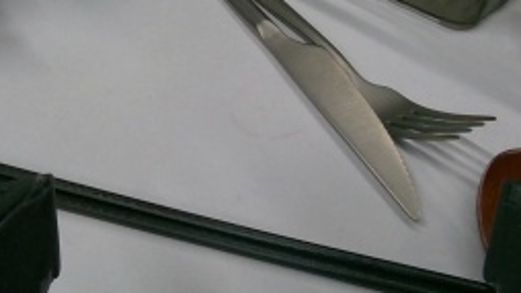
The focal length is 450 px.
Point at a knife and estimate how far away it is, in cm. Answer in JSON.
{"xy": [321, 78], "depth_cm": 20.1}
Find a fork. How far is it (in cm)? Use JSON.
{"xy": [411, 119], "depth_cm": 17.9}
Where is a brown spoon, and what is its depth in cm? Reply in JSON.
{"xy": [519, 164], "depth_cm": 14.3}
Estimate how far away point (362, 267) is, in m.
0.145
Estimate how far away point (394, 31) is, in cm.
22.2
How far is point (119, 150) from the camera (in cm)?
19.6
